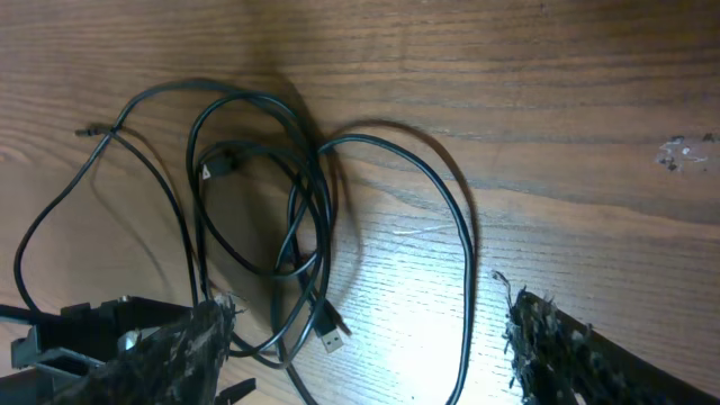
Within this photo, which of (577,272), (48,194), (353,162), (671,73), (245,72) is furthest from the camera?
(48,194)

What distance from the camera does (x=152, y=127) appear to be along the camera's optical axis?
0.308 meters

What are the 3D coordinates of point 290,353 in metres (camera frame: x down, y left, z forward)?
(0.119, 0.051, 0.283)

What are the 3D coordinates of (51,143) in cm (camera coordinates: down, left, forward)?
(-6.0, 31.9, 37.8)

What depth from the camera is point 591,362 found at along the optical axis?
62 mm

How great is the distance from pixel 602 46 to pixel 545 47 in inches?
0.96

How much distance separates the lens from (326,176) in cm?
24.5

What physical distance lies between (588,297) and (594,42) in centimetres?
12.8

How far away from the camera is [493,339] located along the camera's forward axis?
0.217 m

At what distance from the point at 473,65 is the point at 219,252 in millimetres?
235

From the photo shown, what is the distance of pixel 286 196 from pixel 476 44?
15.5 centimetres

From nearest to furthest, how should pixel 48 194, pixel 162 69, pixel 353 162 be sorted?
pixel 353 162
pixel 162 69
pixel 48 194

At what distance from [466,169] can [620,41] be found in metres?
0.091

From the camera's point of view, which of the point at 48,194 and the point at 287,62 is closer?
the point at 287,62

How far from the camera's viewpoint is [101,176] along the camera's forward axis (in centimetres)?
35.1

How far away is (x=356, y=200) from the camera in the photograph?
239 mm

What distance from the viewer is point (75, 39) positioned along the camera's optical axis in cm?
33.0

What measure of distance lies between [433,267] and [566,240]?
74 mm

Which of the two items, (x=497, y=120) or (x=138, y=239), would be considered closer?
(x=497, y=120)

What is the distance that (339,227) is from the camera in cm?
24.9

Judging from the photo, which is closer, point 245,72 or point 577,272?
point 577,272

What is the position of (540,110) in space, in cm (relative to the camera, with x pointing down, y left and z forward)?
(-4.6, -9.4, 18.5)

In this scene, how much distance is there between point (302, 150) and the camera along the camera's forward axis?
0.247 meters
